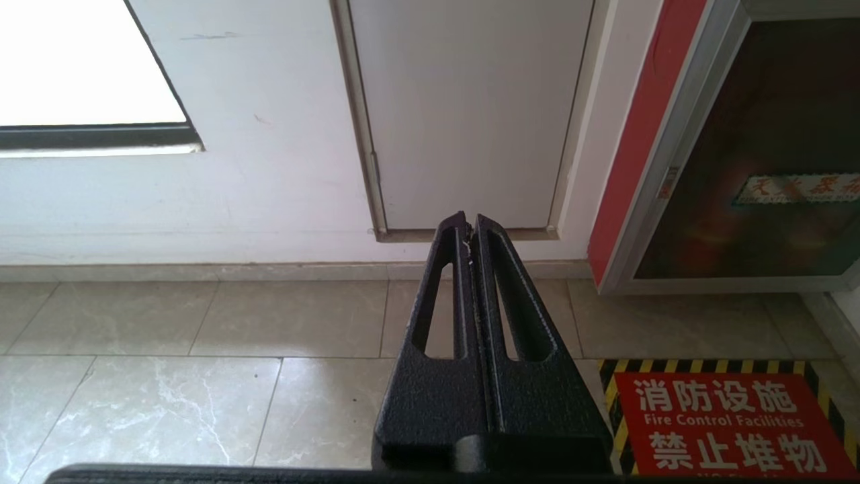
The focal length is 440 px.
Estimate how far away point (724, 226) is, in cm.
104.2
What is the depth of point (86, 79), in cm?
108.8
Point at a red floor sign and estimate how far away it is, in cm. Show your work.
Position in the image: (717, 424)
Edge pixels: (626, 422), (830, 426)
Size in the image = √((830 - 626)² + (426 - 422)²) = 204 px
Physical size ≈ 51.2 cm
Distance = focal length × physical size / size in the image = 440 × 51.2 / 204 = 110.4 cm
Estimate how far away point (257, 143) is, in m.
1.119
